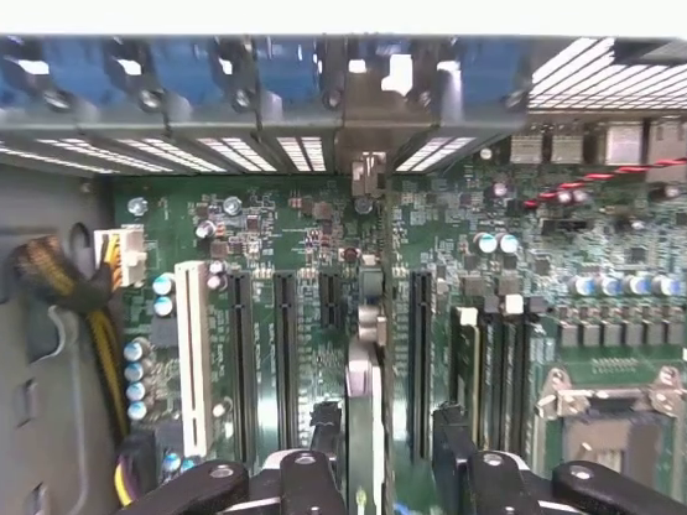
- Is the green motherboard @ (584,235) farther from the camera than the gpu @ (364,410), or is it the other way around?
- The green motherboard
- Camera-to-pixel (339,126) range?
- About 0.115 meters
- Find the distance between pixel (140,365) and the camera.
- About 0.219 meters
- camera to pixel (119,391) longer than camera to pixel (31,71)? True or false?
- True
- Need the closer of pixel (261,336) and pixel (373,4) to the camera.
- Pixel (373,4)
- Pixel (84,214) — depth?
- About 0.208 meters
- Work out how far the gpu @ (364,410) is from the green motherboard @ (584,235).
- About 0.140 meters
